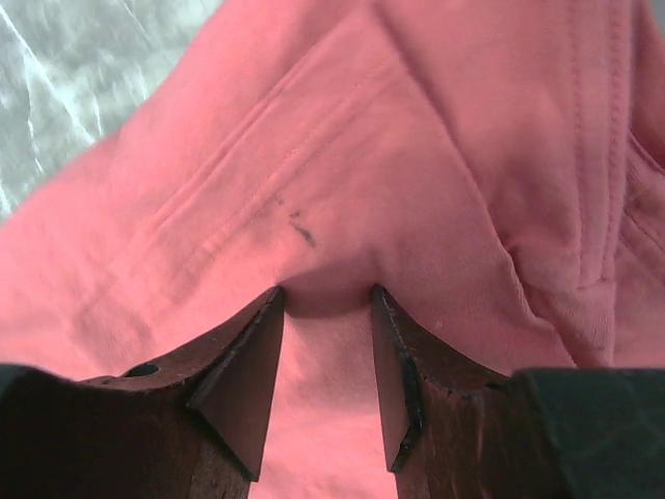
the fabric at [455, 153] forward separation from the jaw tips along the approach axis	0.9 in.
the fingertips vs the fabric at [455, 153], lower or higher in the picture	Lower.
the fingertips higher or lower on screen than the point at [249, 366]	Higher.
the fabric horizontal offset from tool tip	Right: 1.6 in.
